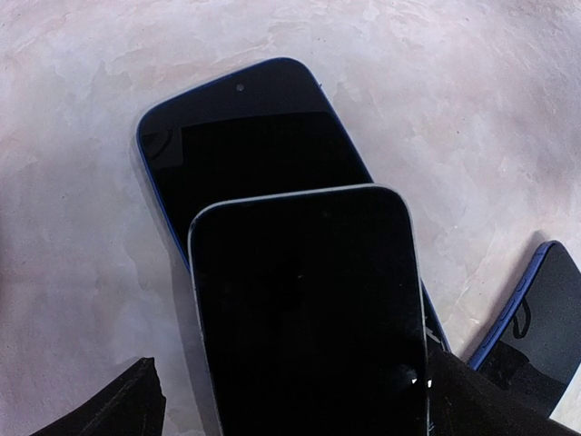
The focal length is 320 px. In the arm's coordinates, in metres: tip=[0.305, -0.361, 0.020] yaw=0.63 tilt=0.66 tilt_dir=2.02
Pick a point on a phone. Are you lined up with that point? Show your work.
Phone: at (305, 277)
Where the gripper would land if it went straight down: (295, 376)
Gap right in the picture ≈ 0.003 m
Gap up in the picture ≈ 0.033 m
Picture right, in the arm's axes = (cos(yaw), sin(yaw)) = (cos(0.63), sin(0.63)) = (0.808, 0.589)
Picture up, in the arm's axes = (-sin(yaw), cos(yaw)) = (-0.589, 0.808)
Move = gap right * picture right + gap up * picture up = 0.003 * (0.808, 0.589) + 0.033 * (-0.589, 0.808) = (-0.017, 0.028) m
Target = tip + move = (0.305, -0.361) + (-0.017, 0.028) = (0.288, -0.333) m
Length of the move = sqrt((-0.017)^2 + 0.028^2) = 0.033 m
Lined up (within 0.02 m)? 0.033 >= 0.02, so no
